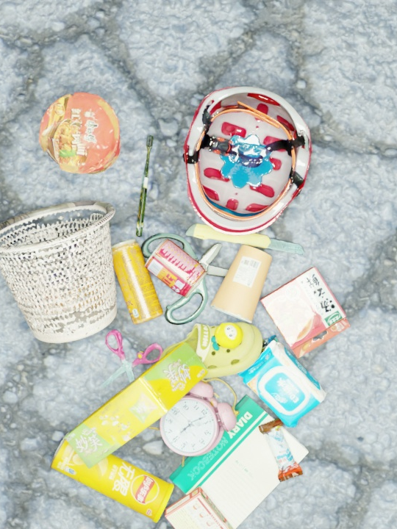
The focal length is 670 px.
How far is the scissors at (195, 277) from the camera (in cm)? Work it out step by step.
Edges: (178, 235), (178, 325)
Real span parallel to the image plane ≈ 16.1 cm
Span in the image = 325 − 235 = 90 px
Distance = focal length × real span ÷ span in the image = 670 × 16.1 ÷ 90 = 119.9 cm
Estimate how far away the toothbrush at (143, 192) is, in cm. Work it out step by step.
Edges: (150, 134), (138, 237)
Real span parallel to the image plane ≈ 18.6 cm
Span in the image = √((150 − 138)² + (237 − 134)²) = 104 px
Distance = focal length × real span ÷ span in the image = 670 × 18.6 ÷ 104 = 119.8 cm
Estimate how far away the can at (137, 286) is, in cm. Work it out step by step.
Edges: (122, 241), (149, 320)
Real span parallel to the image plane ≈ 14.9 cm
Span in the image = √((149 − 122)² + (320 − 241)²) = 83 px
Distance = focal length × real span ÷ span in the image = 670 × 14.9 ÷ 83 = 120.3 cm
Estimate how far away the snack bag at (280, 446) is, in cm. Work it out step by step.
Edges: (270, 421), (292, 477)
Real span parallel to the image plane ≈ 10.6 cm
Span in the image = √((292 − 270)² + (477 − 421)²) = 60 px
Distance = focal length × real span ÷ span in the image = 670 × 10.6 ÷ 60 = 118.4 cm
